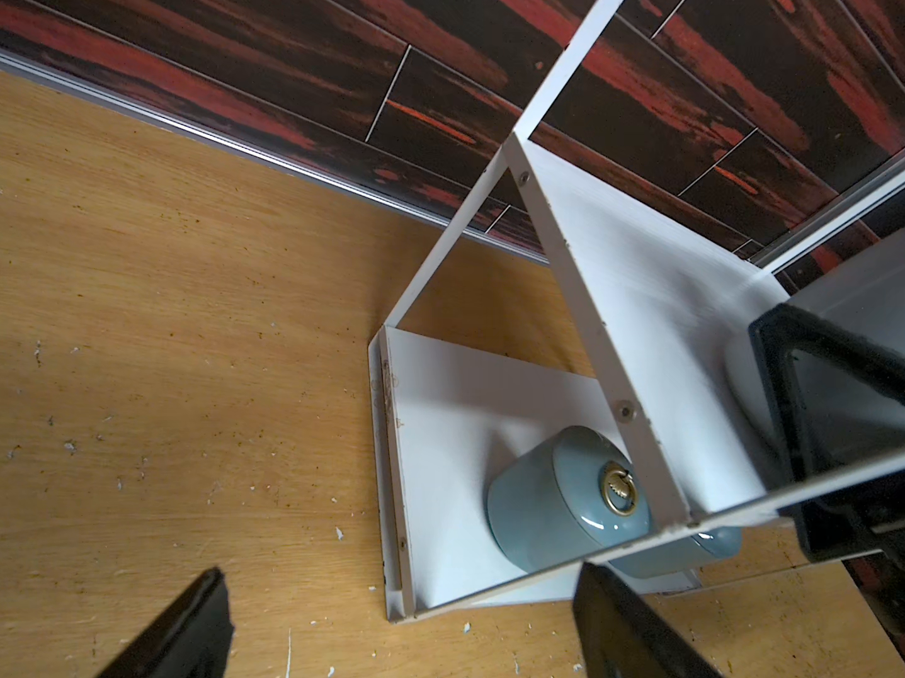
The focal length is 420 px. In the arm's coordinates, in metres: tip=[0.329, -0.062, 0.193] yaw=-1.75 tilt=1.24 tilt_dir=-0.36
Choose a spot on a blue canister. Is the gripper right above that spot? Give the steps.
Blue canister: pixel (550, 507)
Spot straight below the gripper: (230, 675)
Gap right in the image: about 0.145 m
Gap up in the image: about 0.073 m
Image right, in the arm's axes = (cos(yaw), sin(yaw)) = (cos(-1.75), sin(-1.75)) = (-0.178, -0.984)
Image up, in the arm's axes = (-sin(yaw), cos(yaw)) = (0.984, -0.178)
Move = gap right * image right + gap up * image up = 0.145 * (-0.178, -0.984) + 0.073 * (0.984, -0.178) = (0.046, -0.156) m
New position = tip + move = (0.329, -0.062) + (0.046, -0.156) = (0.375, -0.218) m
Distance to move = sqrt(0.046^2 + (-0.156)^2) = 0.163 m
Lined up (within 0.02 m)? 0.163 >= 0.02, so no
